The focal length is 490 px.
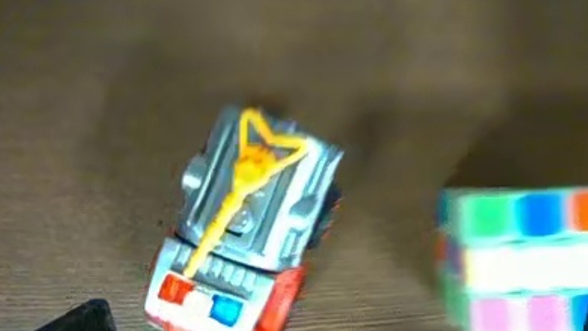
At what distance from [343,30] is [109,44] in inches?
4.60

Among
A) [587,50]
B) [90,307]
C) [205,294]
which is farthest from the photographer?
[587,50]

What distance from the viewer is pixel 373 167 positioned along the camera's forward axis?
0.239 meters

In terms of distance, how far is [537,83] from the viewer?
9.11 inches

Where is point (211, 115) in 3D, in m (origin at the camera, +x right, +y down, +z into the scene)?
(-0.040, -0.025, 0.247)

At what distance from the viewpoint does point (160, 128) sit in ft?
0.820

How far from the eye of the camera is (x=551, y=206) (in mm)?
175

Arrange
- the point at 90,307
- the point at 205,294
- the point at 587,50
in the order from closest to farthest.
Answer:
the point at 90,307, the point at 205,294, the point at 587,50

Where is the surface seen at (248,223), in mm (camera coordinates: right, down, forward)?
(-15, 20, 171)

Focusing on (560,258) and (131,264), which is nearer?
(560,258)

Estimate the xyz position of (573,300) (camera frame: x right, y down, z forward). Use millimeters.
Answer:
(105, 51, 173)

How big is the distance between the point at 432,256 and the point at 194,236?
0.119 m

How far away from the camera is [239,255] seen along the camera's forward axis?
174mm

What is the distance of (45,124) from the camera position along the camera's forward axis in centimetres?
25.6

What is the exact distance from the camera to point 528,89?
0.232 m

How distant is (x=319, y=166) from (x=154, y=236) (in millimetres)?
109

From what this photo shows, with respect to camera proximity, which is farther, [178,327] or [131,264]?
[131,264]

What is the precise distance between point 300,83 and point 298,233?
0.301 ft

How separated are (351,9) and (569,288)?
0.161 meters

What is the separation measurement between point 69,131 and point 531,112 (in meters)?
0.229

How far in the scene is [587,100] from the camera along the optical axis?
229mm

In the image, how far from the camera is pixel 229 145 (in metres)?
0.178

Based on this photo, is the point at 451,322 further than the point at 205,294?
Yes
